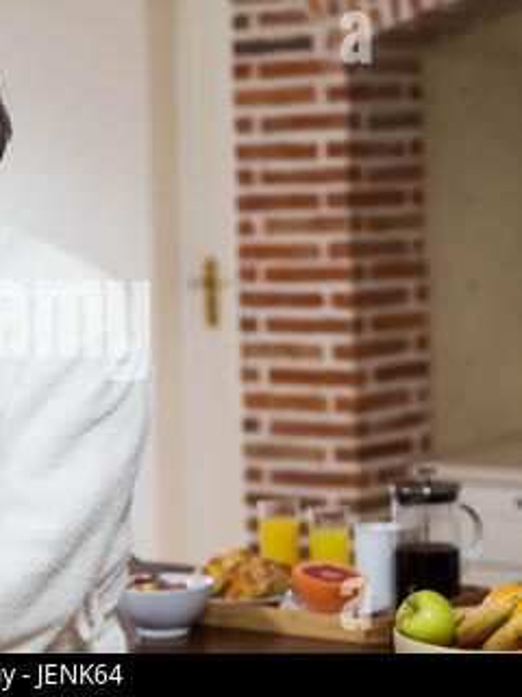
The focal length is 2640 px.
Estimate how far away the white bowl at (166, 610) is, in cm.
440.1
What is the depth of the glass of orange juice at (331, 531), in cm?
468.8
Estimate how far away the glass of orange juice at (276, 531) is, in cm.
475.3
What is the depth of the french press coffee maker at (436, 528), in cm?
437.9
